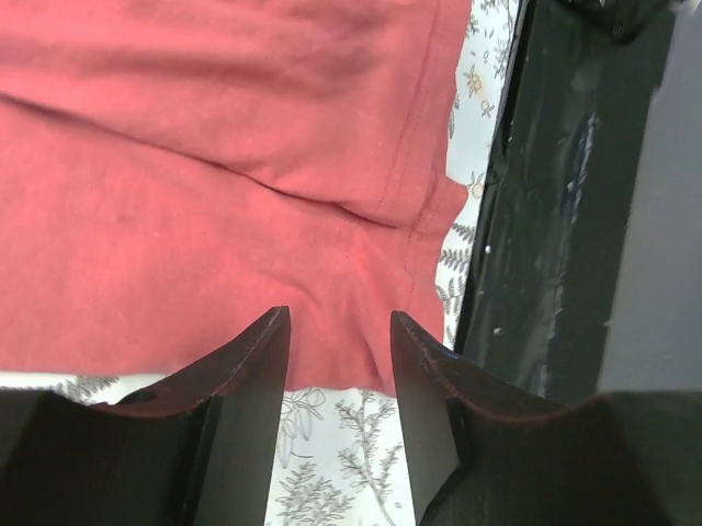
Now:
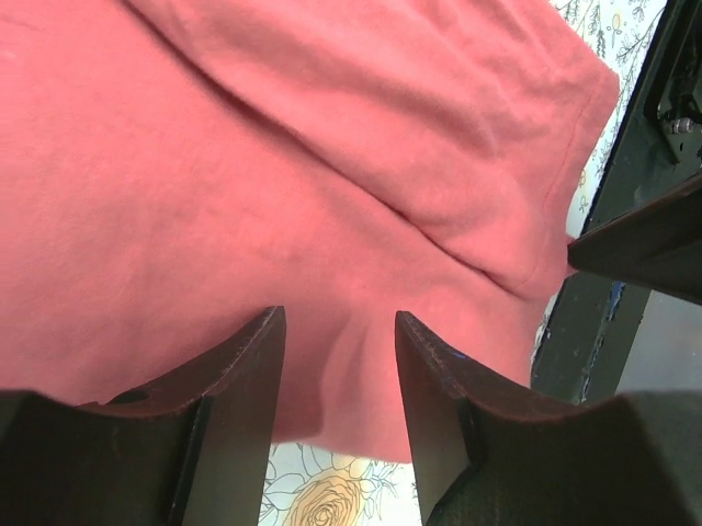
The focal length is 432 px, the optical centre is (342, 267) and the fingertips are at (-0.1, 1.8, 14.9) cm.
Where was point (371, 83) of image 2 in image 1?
[136, 60]
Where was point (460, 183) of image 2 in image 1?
[274, 126]
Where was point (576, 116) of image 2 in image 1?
[427, 34]
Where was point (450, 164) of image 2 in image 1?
[261, 112]
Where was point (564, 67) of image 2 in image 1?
out of view
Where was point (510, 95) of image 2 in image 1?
[333, 35]
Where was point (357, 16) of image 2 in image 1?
[108, 10]
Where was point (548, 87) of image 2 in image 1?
[379, 15]
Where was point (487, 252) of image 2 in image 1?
[325, 184]
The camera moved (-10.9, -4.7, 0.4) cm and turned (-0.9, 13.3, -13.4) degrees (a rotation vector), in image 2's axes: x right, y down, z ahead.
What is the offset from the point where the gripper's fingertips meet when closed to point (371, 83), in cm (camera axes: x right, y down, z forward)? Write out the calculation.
Match in image 1: (136, 60)
Lens distortion: small
With the camera's turn undone = (136, 60) rotated by (0.9, -13.3, 13.4) degrees = (60, -40)
Parallax in x = 60 - 371 = -311 px
Pixels from centre = 60 - 342 = -282 px
Depth = (focal length * move right - pixels from centre * move ahead) / parallax = (432 * (-10.9) - (-282) * 0.4) / (-311) = (-4708.8 - (-112.8)) / (-311) = -4596 / (-311) = 14.8 cm
Right of the camera = (x - centre x) * depth / focal length = (371 - 342) * 14.8 / 432 = 1.0 cm
Down from the camera = (y - centre y) * depth / focal length = (83 - 267) * 14.8 / 432 = -6.3 cm
Offset = (right, down, depth) - fingertips = (1.0, -6.3, 14.8) - (-0.1, 1.8, 14.9) = (1.1, -8.1, -0.1) cm
Between the fingers? no
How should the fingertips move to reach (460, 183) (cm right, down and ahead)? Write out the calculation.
Match in image 1: (274, 126)
Lens distortion: small
With the camera's turn undone = (274, 126) rotated by (0.9, -13.3, 13.4) degrees = (204, 85)
Parallax in x = 204 - 460 = -256 px
Pixels from centre = 204 - 342 = -138 px
Depth = (focal length * move right - pixels from centre * move ahead) / parallax = (432 * (-10.9) - (-138) * 0.4) / (-256) = (-4708.8 - (-55.2)) / (-256) = -4653.6 / (-256) = 18.2 cm
Right of the camera = (x - centre x) * depth / focal length = (460 - 342) * 18.2 / 432 = 5.0 cm
Down from the camera = (y - centre y) * depth / focal length = (183 - 267) * 18.2 / 432 = -3.5 cm
Offset = (right, down, depth) - fingertips = (5.0, -3.5, 18.2) - (-0.1, 1.8, 14.9) = (5.1, -5.3, 3.3) cm
Between the fingers? no
